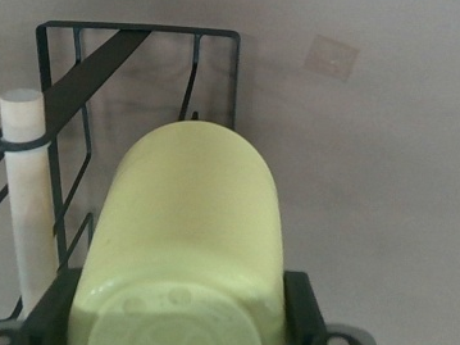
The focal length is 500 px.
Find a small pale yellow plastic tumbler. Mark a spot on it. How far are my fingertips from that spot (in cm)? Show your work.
Where the fingertips would meet: at (187, 294), depth ≈ 16.4 cm
Small pale yellow plastic tumbler: at (178, 317), depth ≈ 11.7 cm
Forward = object depth - fingertip depth = 11.7 - 16.4 = -4.7 cm
Right of the fingertips ≈ 0.1 cm
Down from the fingertips ≈ -1.2 cm
Straight-line distance = √(forward² + right² + down²) = √((-4.7)² + 0.1² + (-1.2)²) = 4.9 cm
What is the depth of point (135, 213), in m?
0.139
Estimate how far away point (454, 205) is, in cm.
35.0
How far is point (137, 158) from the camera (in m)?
0.178
